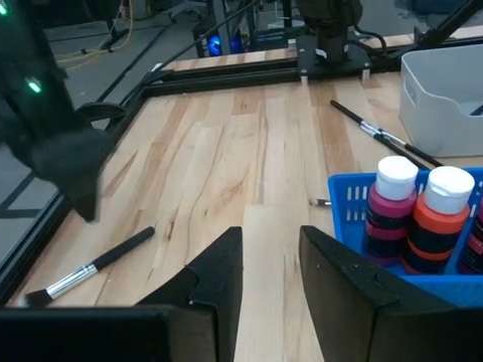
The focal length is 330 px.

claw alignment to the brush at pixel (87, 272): Left 17 cm, then down 14 cm.
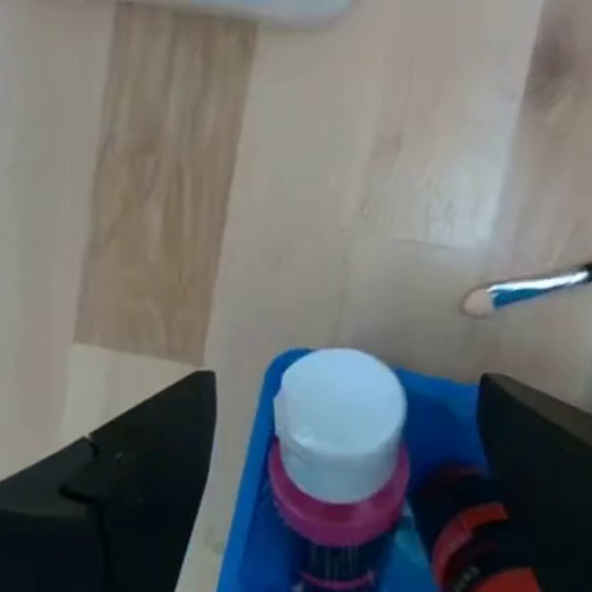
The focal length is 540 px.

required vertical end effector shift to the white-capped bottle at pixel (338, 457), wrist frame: Down 1 cm.
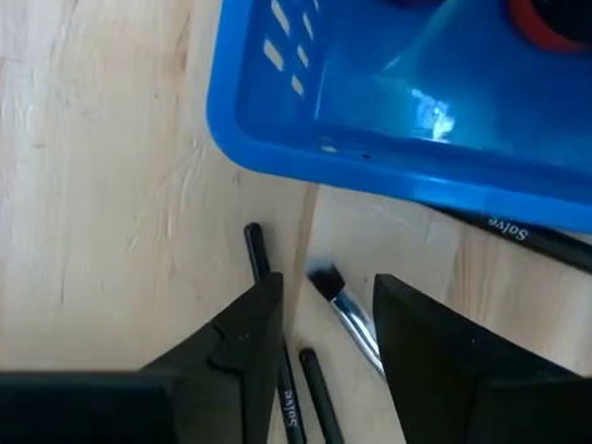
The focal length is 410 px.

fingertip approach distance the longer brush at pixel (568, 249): 1 cm.
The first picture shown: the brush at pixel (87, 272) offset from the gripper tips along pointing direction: 18 cm.
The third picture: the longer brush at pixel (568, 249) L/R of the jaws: Right.
